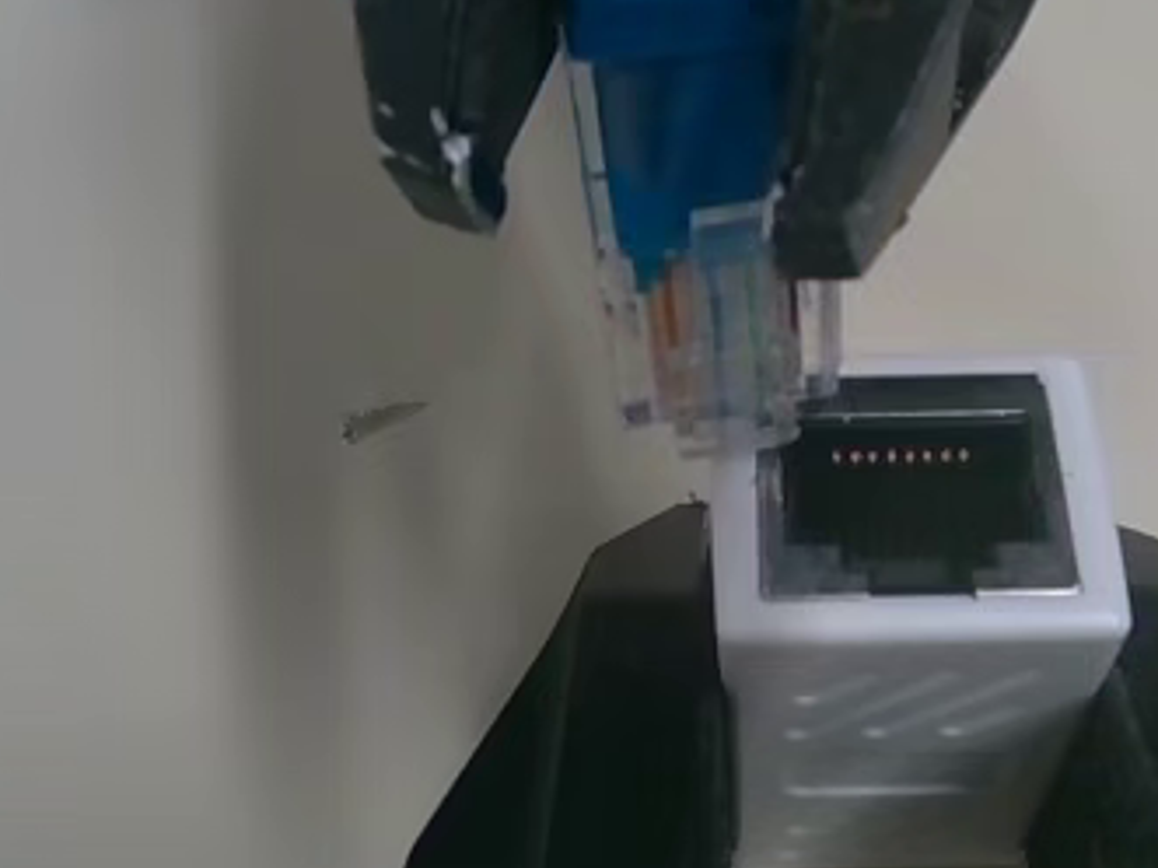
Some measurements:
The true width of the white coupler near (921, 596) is 0.021 metres.
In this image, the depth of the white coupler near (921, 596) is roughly 0.070 metres.
